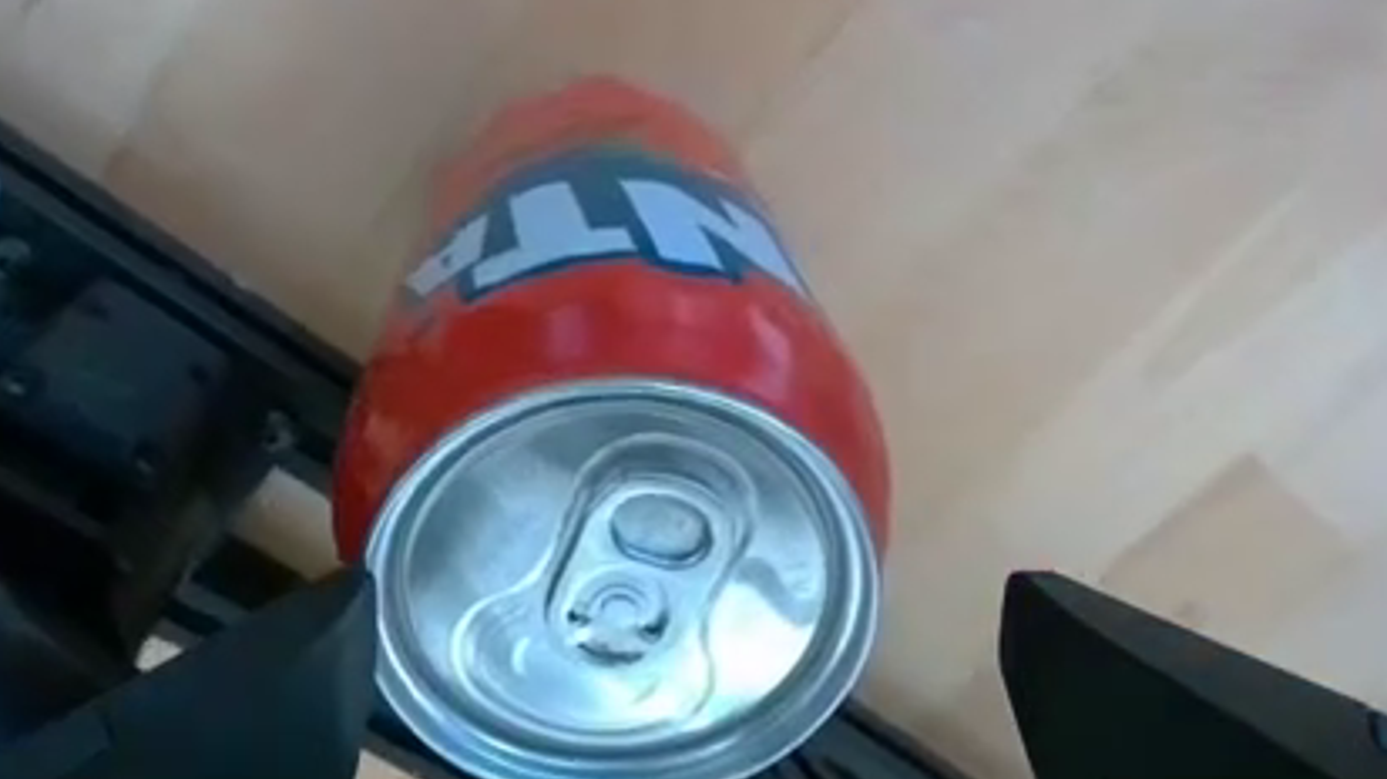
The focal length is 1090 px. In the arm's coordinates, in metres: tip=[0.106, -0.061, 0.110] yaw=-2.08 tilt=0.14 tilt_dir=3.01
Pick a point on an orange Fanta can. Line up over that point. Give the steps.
Orange Fanta can: pixel (616, 565)
Going straight down, the gripper lands at: (679, 586)
Error right in the image ≈ -0.007 m
Error up in the image ≈ 0.002 m
Image right, in the arm's axes = (cos(yaw), sin(yaw)) = (cos(-2.08), sin(-2.08)) = (-0.487, -0.873)
Image up, in the arm's axes = (-sin(yaw), cos(yaw)) = (0.873, -0.487)
Move = error right * image right + error up * image up = -0.007 * (-0.487, -0.873) + 0.002 * (0.873, -0.487) = (0.005, 0.005) m
New position = tip + move = (0.106, -0.061) + (0.005, 0.005) = (0.111, -0.056) m
Distance to move = sqrt(0.005^2 + 0.005^2) = 0.007 m
Lined up already (within 0.02 m)? 0.007 < 0.02, so yes
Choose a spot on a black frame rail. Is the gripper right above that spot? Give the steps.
Black frame rail: pixel (8, 182)
Going straight down, the gripper lands at: (679, 586)
Error right in the image ≈ -0.108 m
Error up in the image ≈ 0.017 m
Image right, in the arm's axes = (cos(yaw), sin(yaw)) = (cos(-2.08), sin(-2.08)) = (-0.487, -0.873)
Image up, in the arm's axes = (-sin(yaw), cos(yaw)) = (0.873, -0.487)
Move = error right * image right + error up * image up = -0.108 * (-0.487, -0.873) + 0.017 * (0.873, -0.487) = (0.067, 0.086) m
New position = tip + move = (0.106, -0.061) + (0.067, 0.086) = (0.173, 0.025) m
Distance to move = sqrt(0.067^2 + 0.086^2) = 0.109 m
Lined up (within 0.02 m)? 0.109 >= 0.02, so no
